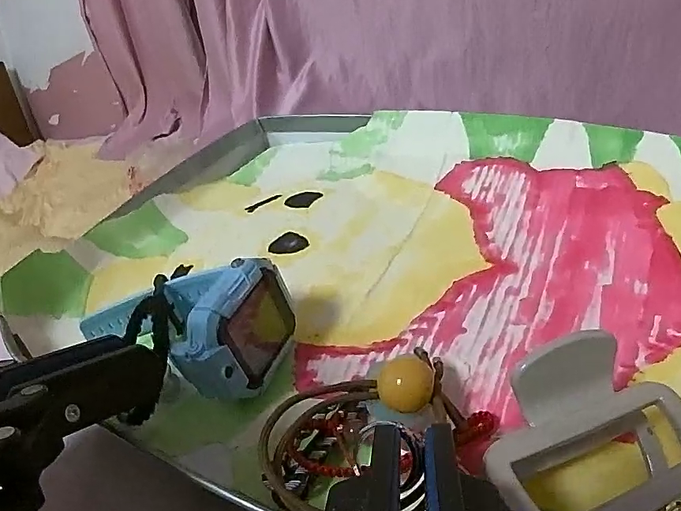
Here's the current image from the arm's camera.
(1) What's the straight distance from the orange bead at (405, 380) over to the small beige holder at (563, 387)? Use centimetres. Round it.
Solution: 5 cm
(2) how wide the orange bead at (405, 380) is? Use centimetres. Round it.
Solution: 2 cm
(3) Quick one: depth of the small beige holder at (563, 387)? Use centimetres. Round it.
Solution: 12 cm
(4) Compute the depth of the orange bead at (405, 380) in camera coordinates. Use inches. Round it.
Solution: 6 in
